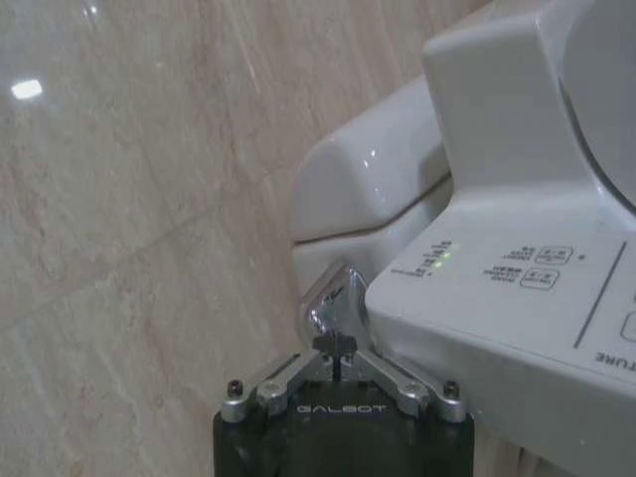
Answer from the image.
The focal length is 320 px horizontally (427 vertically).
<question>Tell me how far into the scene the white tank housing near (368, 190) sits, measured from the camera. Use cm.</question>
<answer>about 24.6 cm</answer>
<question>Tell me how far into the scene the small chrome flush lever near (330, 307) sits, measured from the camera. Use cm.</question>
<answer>about 21.4 cm</answer>
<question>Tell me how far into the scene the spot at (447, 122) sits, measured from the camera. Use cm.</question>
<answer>about 20.4 cm</answer>
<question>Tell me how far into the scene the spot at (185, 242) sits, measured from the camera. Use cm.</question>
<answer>about 29.7 cm</answer>
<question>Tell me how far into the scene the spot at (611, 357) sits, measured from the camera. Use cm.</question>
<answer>about 9.6 cm</answer>
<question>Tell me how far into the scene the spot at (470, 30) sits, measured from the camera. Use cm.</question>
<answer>about 17.7 cm</answer>
